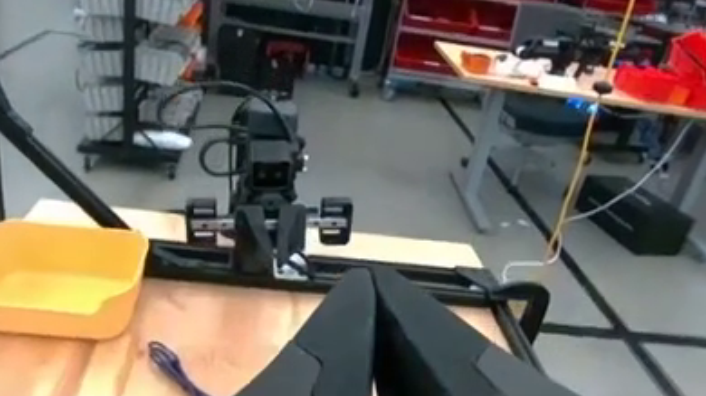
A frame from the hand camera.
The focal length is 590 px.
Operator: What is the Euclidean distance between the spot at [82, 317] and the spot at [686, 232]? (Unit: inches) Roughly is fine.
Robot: 114 in.
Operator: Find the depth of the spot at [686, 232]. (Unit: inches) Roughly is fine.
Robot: 112 in.
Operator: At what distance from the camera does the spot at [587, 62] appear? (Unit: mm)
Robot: 2716 mm.
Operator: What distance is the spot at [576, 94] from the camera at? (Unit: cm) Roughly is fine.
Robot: 247 cm.
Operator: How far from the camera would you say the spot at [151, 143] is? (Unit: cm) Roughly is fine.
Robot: 263 cm.
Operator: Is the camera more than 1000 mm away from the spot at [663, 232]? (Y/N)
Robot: Y.
